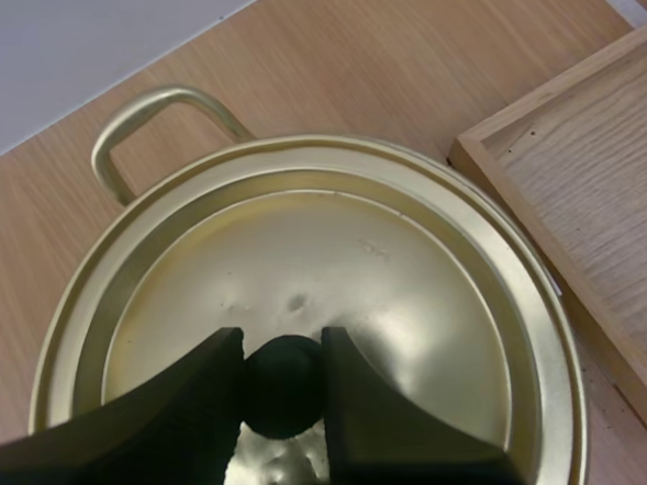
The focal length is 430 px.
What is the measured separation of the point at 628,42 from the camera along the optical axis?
7.78 inches

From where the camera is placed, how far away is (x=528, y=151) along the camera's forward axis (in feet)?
0.681

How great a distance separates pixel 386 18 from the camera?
0.243 meters

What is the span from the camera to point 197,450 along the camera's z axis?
3.41 inches

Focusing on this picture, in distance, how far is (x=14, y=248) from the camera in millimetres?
240

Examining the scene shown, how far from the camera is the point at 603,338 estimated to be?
0.576 feet

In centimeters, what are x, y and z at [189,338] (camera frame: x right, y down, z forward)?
(-4.5, 3.2, 14.4)

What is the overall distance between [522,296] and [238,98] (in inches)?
7.31

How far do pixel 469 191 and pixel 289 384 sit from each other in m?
0.084

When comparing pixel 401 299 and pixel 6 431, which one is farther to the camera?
pixel 6 431

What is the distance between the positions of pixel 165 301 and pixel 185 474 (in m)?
0.077

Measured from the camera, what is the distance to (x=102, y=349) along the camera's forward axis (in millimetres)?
147

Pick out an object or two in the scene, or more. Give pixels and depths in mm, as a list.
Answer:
- lid (409, 294): 140 mm

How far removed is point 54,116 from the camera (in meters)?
0.251

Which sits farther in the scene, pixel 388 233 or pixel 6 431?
pixel 6 431

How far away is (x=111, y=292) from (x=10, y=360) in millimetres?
131

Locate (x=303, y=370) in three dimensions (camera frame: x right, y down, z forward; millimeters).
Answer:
(-5, 34, 113)

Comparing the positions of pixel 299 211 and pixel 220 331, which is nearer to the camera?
pixel 220 331
